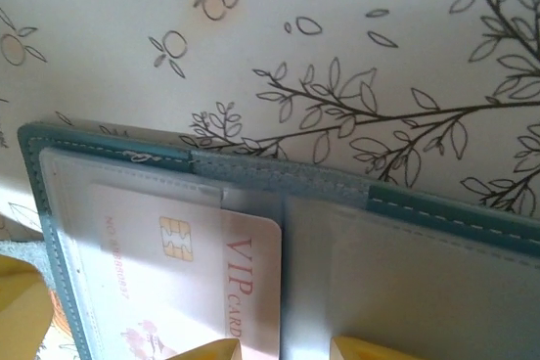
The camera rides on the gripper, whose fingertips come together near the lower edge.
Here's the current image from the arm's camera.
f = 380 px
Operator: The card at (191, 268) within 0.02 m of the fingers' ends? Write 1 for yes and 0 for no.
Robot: 0
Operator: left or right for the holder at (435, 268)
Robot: right
